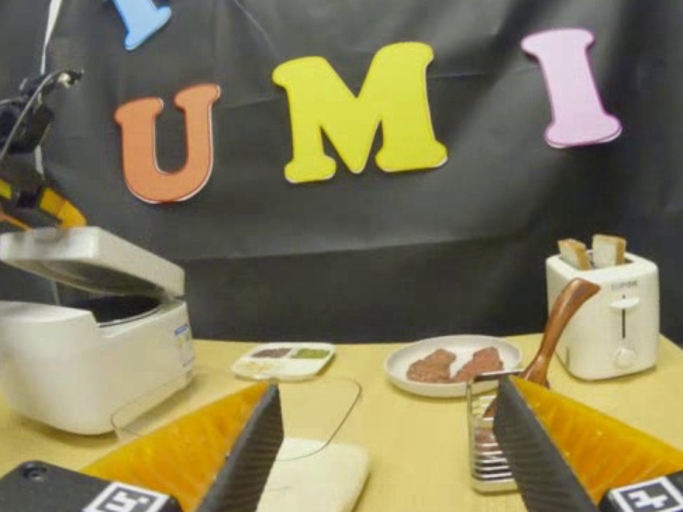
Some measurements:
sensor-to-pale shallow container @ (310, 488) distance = 358 mm.
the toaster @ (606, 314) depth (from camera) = 478 mm.
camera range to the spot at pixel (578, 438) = 102 mm.
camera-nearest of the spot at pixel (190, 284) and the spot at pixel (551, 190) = The spot at pixel (551, 190).
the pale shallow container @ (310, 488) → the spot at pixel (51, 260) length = 414 mm.
